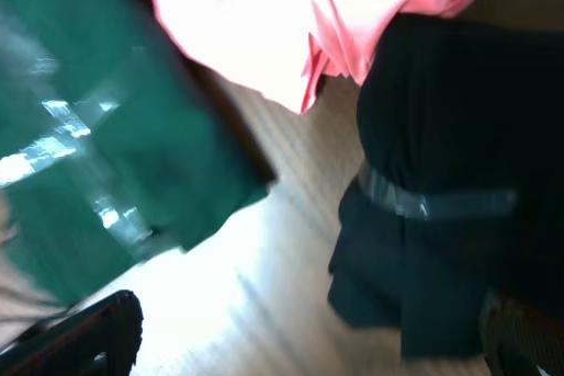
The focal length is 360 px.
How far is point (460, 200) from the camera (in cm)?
16.9
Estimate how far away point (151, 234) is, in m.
0.183
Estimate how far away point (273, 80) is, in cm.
18.5
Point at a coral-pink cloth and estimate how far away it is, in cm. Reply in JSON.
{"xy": [274, 33], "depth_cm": 17.3}
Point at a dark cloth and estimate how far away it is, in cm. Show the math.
Position in the image: (489, 107)
Edges: (447, 355), (505, 30)
Apparent size = √((505 − 447)² + (355 − 30)²) = 330 px
Physical size ≈ 16.1 cm
Distance from the camera = focal length × physical size ÷ apparent size = 360 × 16.1 ÷ 330 = 17.6 cm
